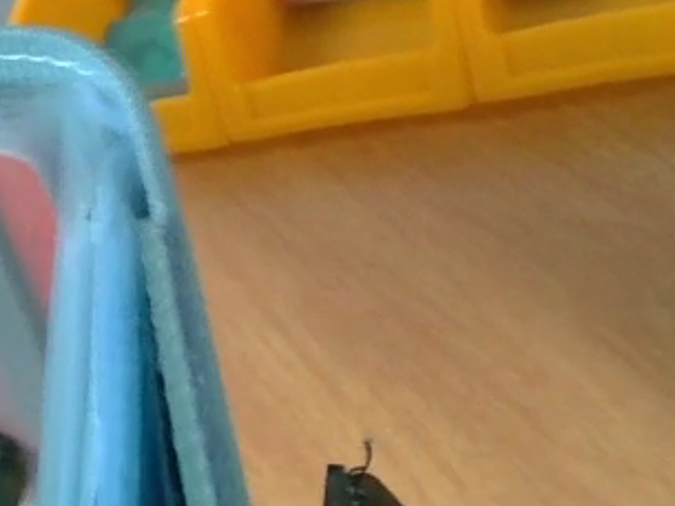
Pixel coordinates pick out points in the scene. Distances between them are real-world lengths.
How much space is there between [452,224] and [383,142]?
0.196 ft

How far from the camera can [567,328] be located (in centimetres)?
36.2

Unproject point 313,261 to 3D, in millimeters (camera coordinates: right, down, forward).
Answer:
(-12, 4, 414)

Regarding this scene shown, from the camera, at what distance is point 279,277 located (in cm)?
41.6

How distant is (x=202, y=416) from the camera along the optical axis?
72mm

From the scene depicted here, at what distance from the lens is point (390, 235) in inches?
16.04

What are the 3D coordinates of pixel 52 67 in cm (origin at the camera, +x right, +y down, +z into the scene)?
(-2.6, -1.7, 7.6)

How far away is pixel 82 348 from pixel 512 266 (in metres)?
0.33

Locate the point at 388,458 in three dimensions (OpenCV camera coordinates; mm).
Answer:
(19, 82, 361)

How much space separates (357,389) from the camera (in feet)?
1.24

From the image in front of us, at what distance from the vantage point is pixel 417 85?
39.6 centimetres

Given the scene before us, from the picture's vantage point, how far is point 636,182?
1.245 ft

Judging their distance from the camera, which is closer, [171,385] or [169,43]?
[171,385]

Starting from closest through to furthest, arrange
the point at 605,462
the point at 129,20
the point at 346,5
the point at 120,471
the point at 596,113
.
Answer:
the point at 120,471 → the point at 605,462 → the point at 596,113 → the point at 346,5 → the point at 129,20

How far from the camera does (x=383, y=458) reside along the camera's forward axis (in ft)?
1.19

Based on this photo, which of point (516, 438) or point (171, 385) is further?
point (516, 438)

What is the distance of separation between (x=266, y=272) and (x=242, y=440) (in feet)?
0.27

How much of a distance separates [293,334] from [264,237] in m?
0.06

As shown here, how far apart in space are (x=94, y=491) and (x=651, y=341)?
1.031ft

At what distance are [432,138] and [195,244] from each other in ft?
0.42

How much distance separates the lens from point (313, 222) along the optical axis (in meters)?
0.42

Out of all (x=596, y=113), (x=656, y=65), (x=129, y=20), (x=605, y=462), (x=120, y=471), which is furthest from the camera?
(x=129, y=20)

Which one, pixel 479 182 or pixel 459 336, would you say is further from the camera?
pixel 479 182
